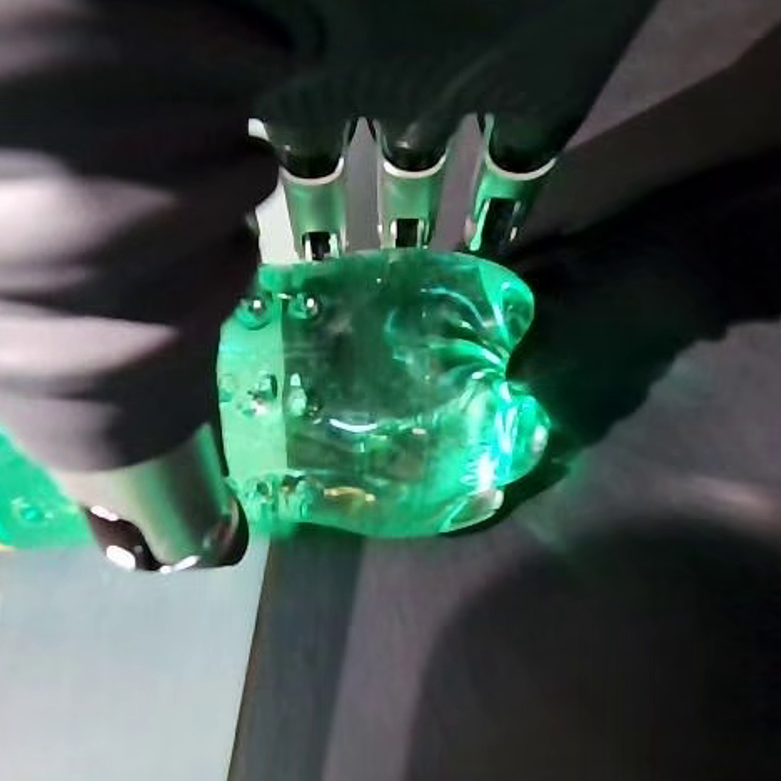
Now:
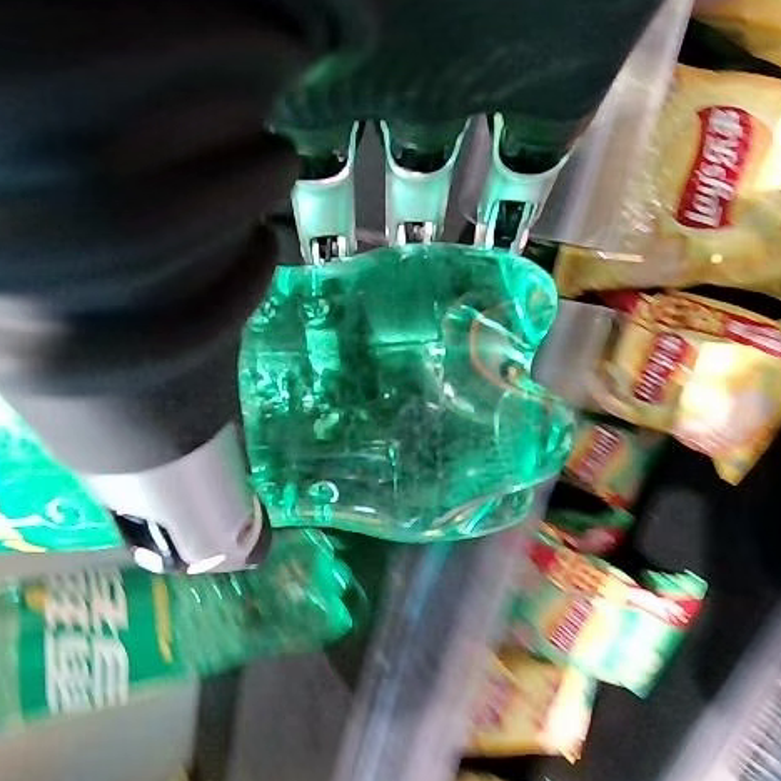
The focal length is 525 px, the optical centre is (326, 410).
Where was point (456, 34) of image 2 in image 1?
on the gripper
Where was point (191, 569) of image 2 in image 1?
on the gripper
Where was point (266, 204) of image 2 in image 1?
on the gripper
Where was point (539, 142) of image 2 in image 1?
on the gripper
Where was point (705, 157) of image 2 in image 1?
out of view
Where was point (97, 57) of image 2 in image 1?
on the gripper
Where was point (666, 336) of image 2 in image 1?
out of view
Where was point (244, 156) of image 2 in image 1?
on the gripper
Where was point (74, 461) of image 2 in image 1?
on the gripper
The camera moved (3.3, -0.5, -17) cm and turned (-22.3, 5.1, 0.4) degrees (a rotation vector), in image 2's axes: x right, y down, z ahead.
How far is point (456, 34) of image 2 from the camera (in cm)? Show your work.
Match in image 1: it moves with the camera, so can't triangulate
Estimated depth ~ 6.2 cm
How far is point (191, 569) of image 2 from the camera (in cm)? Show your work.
Match in image 1: it moves with the camera, so can't triangulate
Estimated depth ~ 9.9 cm
